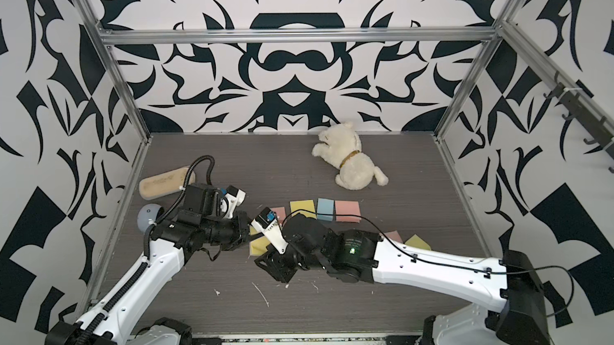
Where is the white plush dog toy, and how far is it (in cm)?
(340, 146), 105.4 cm
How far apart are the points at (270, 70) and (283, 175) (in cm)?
36.6
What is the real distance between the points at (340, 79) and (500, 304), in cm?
83.1
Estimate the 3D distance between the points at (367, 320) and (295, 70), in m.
0.783
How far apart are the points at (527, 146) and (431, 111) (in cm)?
38.7
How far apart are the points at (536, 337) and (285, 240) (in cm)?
36.9
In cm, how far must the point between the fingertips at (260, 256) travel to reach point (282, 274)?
10.8
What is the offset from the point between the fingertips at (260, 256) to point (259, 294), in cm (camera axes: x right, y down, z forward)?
-1.0, 14.3, 13.0
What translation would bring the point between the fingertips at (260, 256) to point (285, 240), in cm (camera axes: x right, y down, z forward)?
5.5, -7.9, -17.7
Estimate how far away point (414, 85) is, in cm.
110.5
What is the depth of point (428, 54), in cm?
101.6
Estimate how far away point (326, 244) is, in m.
0.546
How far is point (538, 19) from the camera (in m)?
0.807
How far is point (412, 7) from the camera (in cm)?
90.0
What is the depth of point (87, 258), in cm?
90.2
